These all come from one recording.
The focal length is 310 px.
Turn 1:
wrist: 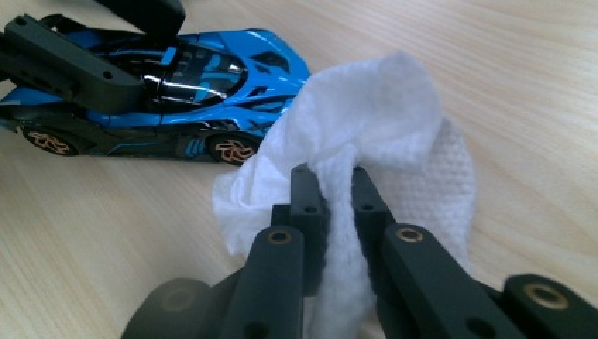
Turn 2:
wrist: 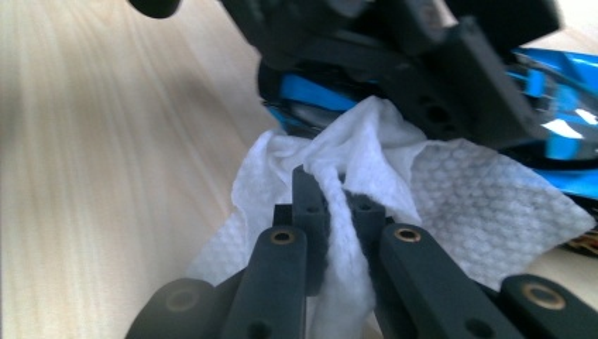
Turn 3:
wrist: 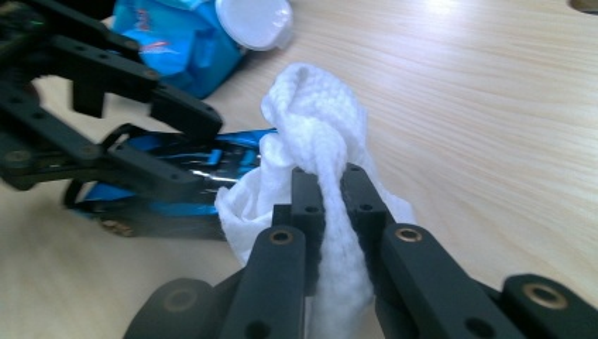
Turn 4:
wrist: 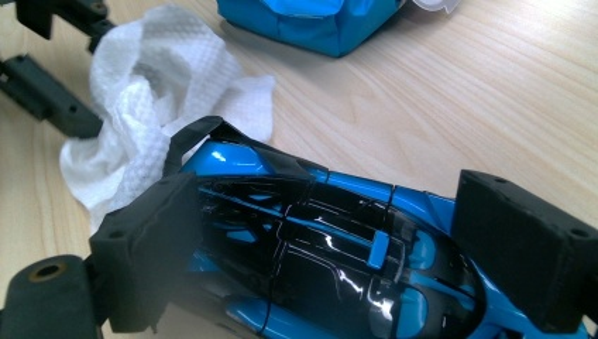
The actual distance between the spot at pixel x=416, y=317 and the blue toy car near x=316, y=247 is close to 0.033m.
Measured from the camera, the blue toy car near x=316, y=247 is 0.088m away.
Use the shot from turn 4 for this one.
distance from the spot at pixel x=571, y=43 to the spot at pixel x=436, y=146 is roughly 0.128m
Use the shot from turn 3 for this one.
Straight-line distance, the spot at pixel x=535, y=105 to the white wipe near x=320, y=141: 0.177m.
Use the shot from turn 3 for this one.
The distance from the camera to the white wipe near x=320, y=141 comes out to 0.097m.
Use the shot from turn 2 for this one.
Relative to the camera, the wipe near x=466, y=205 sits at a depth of 0.084m.
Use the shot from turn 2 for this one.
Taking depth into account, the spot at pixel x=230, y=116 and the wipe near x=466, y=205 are 0.106m apart.
